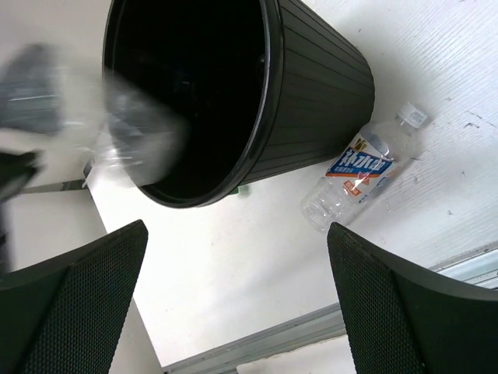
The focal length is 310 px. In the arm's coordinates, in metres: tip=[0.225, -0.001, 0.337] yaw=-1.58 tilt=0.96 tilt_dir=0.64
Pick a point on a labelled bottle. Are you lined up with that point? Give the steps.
Labelled bottle: at (383, 148)
Where the gripper would land if it went straight down: (410, 172)
Gap right in the image ~ -0.018 m
Gap up in the image ~ 0.032 m
Image right, in the arm's axes = (cos(yaw), sin(yaw)) = (cos(-1.58), sin(-1.58)) = (-0.009, -1.000)
Image up, in the arm's axes = (-sin(yaw), cos(yaw)) = (1.000, -0.009)
Move = gap right * image right + gap up * image up = -0.018 * (-0.009, -1.000) + 0.032 * (1.000, -0.009) = (0.032, 0.018) m
Target = tip + move = (0.225, -0.001) + (0.032, 0.018) = (0.257, 0.017) m
Length of the move = sqrt(0.032**2 + 0.018**2) = 0.037 m
Lined up (within 0.02 m)? 0.037 >= 0.02, so no
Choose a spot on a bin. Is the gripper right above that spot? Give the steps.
Bin: at (272, 91)
Where the gripper would land if it went straight down: (410, 172)
Gap right in the image ~ -0.032 m
Gap up in the image ~ 0.075 m
Image right, in the arm's axes = (cos(yaw), sin(yaw)) = (cos(-1.58), sin(-1.58)) = (-0.009, -1.000)
Image up, in the arm's axes = (-sin(yaw), cos(yaw)) = (1.000, -0.009)
Move = gap right * image right + gap up * image up = -0.032 * (-0.009, -1.000) + 0.075 * (1.000, -0.009) = (0.075, 0.031) m
Target = tip + move = (0.225, -0.001) + (0.075, 0.031) = (0.300, 0.030) m
Length of the move = sqrt(0.075**2 + 0.031**2) = 0.081 m
Lined up (within 0.02 m)? 0.081 >= 0.02, so no
